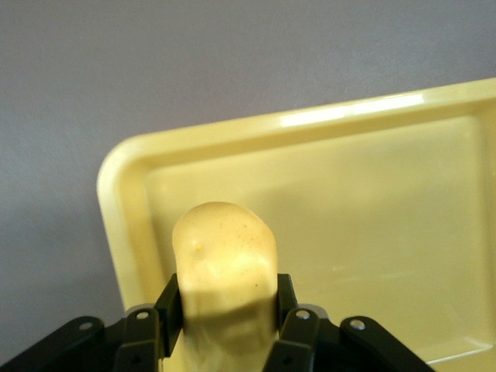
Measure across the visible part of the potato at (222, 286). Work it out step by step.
Real size ≈ 4.6 cm
Edge pixels: (178, 286), (277, 286)
Size in pixels = 277 - 178 = 99 px
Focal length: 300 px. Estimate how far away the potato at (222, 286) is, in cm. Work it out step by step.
Distance = focal length * real size / size in pixels = 300 * 4.6 / 99 = 13.9 cm
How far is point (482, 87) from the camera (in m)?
0.236
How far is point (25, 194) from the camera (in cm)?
22.1
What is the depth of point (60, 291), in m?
0.228
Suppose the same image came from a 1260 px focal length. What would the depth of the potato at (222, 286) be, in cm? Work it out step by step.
Distance = focal length * real size / size in pixels = 1260 * 4.6 / 99 = 58.5 cm
